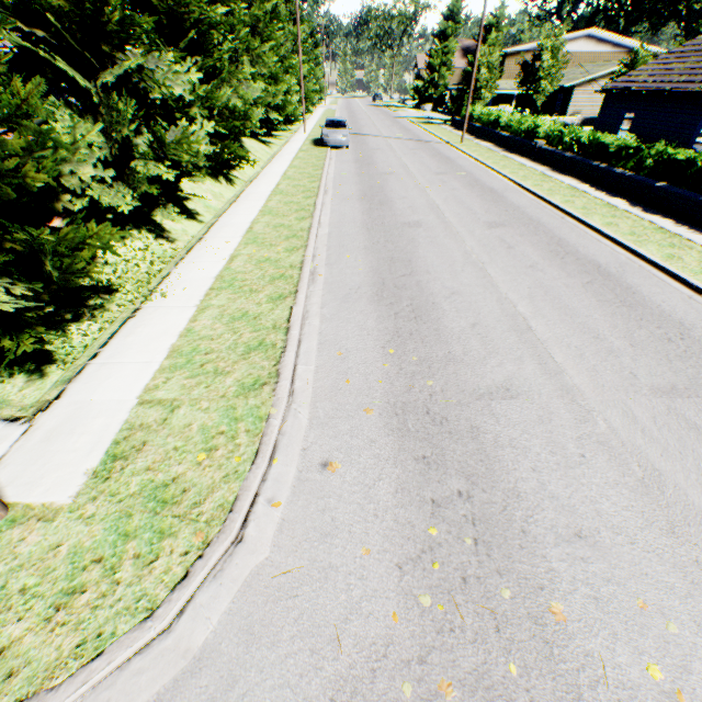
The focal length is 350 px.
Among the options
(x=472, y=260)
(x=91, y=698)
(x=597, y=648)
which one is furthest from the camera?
(x=472, y=260)

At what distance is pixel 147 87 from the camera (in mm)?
7887

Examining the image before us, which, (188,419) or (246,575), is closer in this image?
(246,575)

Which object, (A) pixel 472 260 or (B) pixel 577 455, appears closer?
(B) pixel 577 455

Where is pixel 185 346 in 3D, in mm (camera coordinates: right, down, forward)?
(-2822, -84, 6000)

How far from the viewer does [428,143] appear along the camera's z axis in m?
26.9

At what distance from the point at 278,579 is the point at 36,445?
3534mm

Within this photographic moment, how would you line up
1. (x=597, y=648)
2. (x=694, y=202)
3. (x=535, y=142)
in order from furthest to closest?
(x=535, y=142), (x=694, y=202), (x=597, y=648)

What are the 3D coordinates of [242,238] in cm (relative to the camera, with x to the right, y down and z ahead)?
(-311, -324, 1011)

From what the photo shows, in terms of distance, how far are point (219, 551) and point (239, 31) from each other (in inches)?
812

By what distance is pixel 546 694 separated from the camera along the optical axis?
8.73 ft

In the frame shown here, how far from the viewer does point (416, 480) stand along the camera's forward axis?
13.4ft

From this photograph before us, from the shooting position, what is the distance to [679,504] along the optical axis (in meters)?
3.88

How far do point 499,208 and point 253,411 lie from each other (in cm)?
1225

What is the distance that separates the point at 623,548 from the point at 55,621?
5.23 metres

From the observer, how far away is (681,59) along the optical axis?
16078 millimetres

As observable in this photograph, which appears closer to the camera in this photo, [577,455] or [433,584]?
[433,584]

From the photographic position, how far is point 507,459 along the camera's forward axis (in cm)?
435

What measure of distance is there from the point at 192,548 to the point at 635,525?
4.53 m

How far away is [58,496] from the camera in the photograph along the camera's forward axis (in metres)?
3.84

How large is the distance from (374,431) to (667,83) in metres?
21.8

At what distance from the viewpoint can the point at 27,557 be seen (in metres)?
3.33

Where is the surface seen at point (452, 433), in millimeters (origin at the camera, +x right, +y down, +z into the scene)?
(1347, 1100, 4660)
